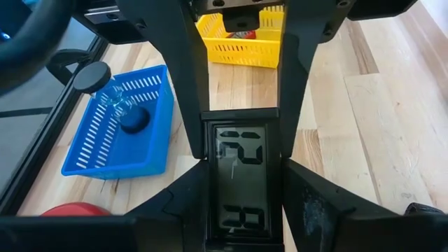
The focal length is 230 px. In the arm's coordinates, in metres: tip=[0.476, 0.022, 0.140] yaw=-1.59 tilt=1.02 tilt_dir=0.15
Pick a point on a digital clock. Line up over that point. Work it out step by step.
Digital clock: at (240, 183)
Going straight down, the gripper lands at: (246, 167)
Offset right in the picture ~ -0.002 m
Offset up in the picture ~ -0.011 m
Picture right, in the arm's axes = (cos(yaw), sin(yaw)) = (cos(-1.59), sin(-1.59)) = (-0.019, -1.000)
Picture up, in the arm's axes = (-sin(yaw), cos(yaw)) = (1.000, -0.019)
Move = offset right * picture right + offset up * picture up = -0.002 * (-0.019, -1.000) + (-0.011) * (1.000, -0.019) = (-0.011, 0.002) m
Target = tip + move = (0.476, 0.022) + (-0.011, 0.002) = (0.465, 0.024) m
Length of the move = sqrt((-0.011)**2 + 0.002**2) = 0.011 m
Already lined up (within 0.02 m)? 0.011 < 0.02, so yes
